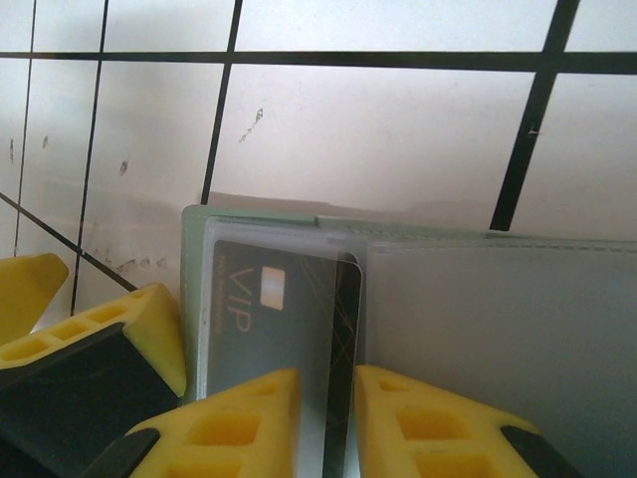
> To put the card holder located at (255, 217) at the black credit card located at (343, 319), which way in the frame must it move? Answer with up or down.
Down
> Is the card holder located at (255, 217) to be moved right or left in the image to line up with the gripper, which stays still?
Right
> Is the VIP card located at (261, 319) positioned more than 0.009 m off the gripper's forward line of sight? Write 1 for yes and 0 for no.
1
